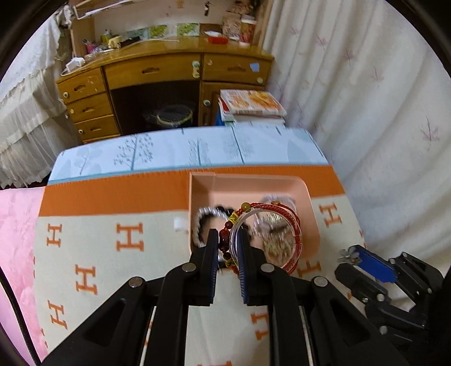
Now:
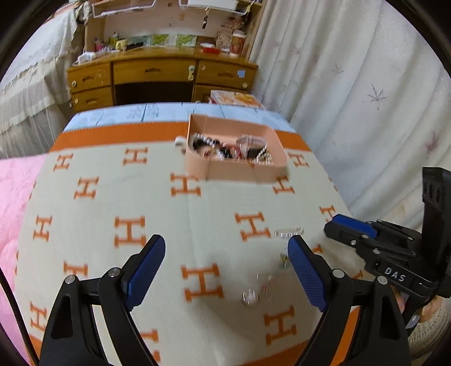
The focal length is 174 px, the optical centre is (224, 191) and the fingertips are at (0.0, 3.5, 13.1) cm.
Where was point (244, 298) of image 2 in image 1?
out of view
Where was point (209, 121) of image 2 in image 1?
[218, 180]
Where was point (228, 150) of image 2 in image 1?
[245, 225]
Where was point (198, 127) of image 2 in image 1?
[204, 187]
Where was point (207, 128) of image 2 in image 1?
[217, 186]
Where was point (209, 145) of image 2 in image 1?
[220, 217]
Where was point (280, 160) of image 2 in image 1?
[311, 231]
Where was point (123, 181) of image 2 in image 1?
[122, 275]
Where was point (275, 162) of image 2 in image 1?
[306, 236]
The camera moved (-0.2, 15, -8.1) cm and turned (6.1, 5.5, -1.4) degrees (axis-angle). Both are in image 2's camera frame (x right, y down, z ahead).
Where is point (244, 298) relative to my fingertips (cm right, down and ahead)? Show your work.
Same point in image 1: out of view, so can't triangulate
Depth by eye ≈ 18.1 cm
Right of the camera ≈ 2.4 cm
Down from the camera ≈ 13.1 cm
From the fingertips = (right, down, depth) - fingertips = (2.4, 13.1, 18.1) - (0.0, 3.5, 13.1) = (2.4, 9.6, 5.0) cm
Between the fingers? no
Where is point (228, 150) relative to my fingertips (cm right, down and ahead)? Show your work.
Same point in image 1: (245, 225)
Lens distortion: small
With the camera's turn undone = (245, 225) rotated by (-6.1, -5.5, 1.4) degrees = (227, 245)
Disparity in y = 245 - 150 = 95 px
Pixels from centre = 245 - 191 = 54 px
Depth = (focal length · move down - pixels from centre · move ahead) / disparity = (174 · 15 - 54 · (-8.1)) / 95 = (2610 - (-437.4)) / 95 = 3047.4 / 95 = 32.1 cm
Right of the camera = (x - centre x) · depth / focal length = (228 - 224) · 32.1 / 174 = 0.7 cm
Down from the camera = (y - centre y) · depth / focal length = (150 - 191) · 32.1 / 174 = -7.6 cm
From the fingertips = (right, down, depth) - fingertips = (0.7, -7.6, 32.1) - (0.0, 3.5, 13.1) = (0.7, -11.1, 19.0) cm
Between the fingers? no
